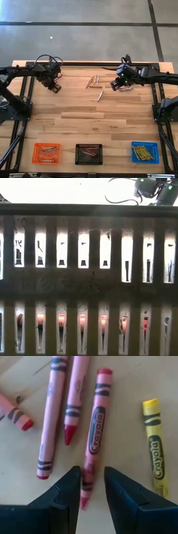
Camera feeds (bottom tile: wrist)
lateral and vertical TCP move to the red crayon located at (94, 440)	Left: 0.1 centimetres, up: 2.5 centimetres.
pre-approach gripper alignment for the yellow crayon located at (155, 450)	Right: 3.6 centimetres, up: 2.0 centimetres.
